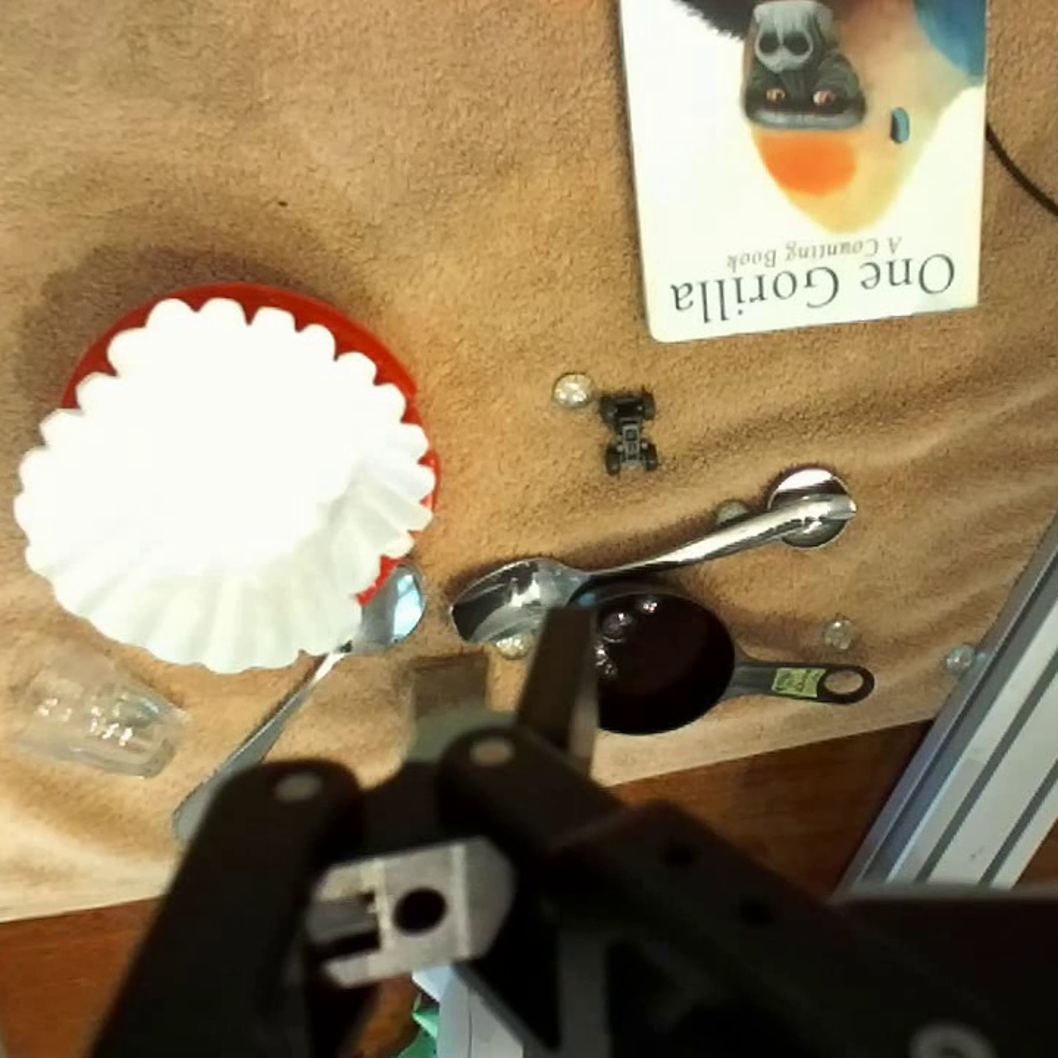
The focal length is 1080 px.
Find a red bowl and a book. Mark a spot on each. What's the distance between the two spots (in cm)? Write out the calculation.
Red bowl: at (253, 296), depth ≈ 43.3 cm
Book: at (803, 97), depth ≈ 46.7 cm
Offset in the image plane ≈ 24.3 cm
Depth offset = 46.7 - 43.3 = 3.4 cm
Total distance = √(offset in the image plane² + depth offset²) = √(24.3² + 3.4²) = 24.5 cm
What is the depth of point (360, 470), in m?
0.45
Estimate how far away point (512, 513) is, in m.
0.53
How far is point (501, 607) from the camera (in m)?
0.53
